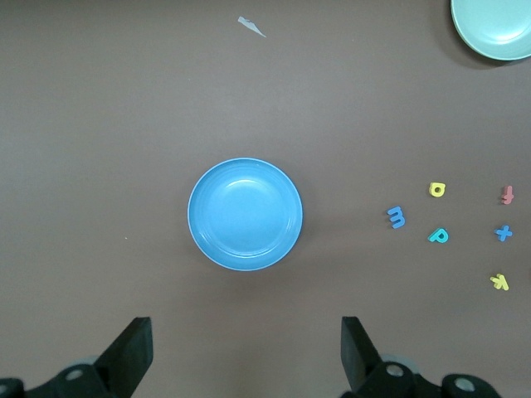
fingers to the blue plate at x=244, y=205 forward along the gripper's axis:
16 inches
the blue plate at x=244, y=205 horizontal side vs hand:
Left
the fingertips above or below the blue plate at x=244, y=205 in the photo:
Below
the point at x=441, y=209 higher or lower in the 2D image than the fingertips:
Higher
